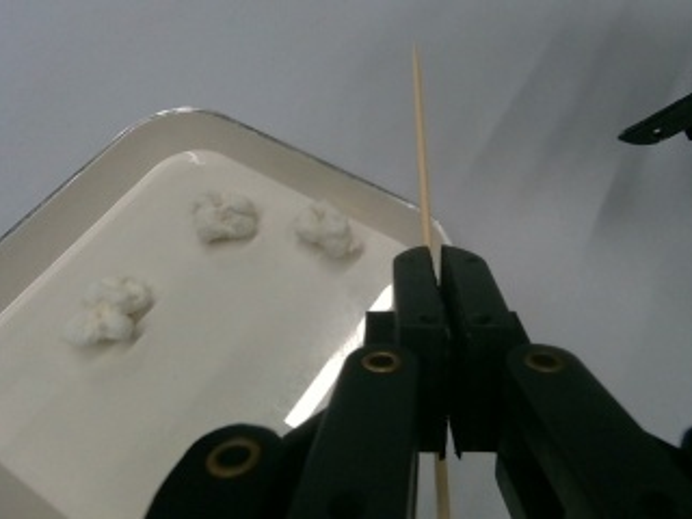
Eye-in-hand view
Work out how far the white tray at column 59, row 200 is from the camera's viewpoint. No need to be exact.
7 in

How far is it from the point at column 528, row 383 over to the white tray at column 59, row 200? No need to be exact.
7 in

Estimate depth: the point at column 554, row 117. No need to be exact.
8 in

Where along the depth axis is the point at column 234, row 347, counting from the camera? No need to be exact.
7 in

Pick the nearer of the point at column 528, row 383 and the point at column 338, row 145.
the point at column 528, row 383

